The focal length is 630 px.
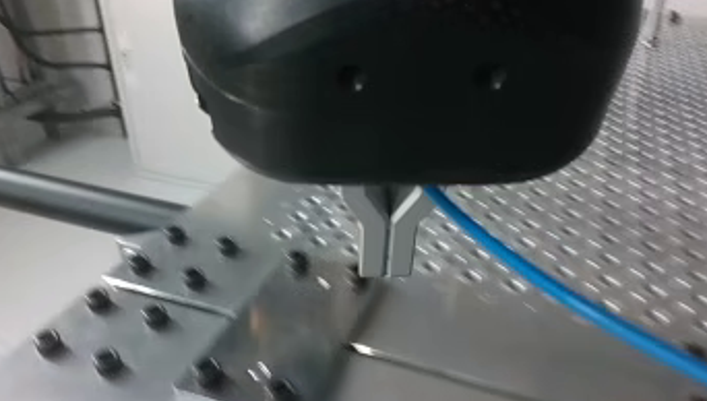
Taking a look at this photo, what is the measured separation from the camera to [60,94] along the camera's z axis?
2.04m

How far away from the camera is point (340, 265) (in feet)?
0.97

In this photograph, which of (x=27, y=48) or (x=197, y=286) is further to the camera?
(x=27, y=48)

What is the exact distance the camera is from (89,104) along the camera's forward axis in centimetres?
206.9

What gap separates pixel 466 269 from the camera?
0.30m

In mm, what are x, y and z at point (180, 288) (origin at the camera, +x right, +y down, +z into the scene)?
(-79, 40, 284)

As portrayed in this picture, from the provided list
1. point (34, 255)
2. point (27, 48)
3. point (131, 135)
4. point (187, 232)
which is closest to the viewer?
point (187, 232)

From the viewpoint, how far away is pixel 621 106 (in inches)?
20.01

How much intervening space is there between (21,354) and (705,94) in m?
0.54

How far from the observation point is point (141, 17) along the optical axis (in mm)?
1610

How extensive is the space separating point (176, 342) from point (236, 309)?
0.03m

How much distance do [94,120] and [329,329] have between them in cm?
206.2

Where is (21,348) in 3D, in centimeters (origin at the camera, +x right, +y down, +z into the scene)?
(-13.4, 6.0, 24.9)

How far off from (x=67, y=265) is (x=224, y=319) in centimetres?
136.0

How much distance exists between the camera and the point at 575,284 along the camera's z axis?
29.5 centimetres

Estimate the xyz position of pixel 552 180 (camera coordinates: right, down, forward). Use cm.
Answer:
(12.2, -1.2, 39.0)

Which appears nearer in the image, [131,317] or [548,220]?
[131,317]

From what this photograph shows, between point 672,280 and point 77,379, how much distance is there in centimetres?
26.6

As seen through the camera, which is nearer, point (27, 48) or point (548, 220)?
point (548, 220)

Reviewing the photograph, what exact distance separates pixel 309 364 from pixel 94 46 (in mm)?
1963

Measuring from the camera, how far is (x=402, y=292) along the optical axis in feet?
0.94

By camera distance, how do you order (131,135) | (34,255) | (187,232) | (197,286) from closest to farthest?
1. (197,286)
2. (187,232)
3. (34,255)
4. (131,135)

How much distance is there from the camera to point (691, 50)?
65.6cm
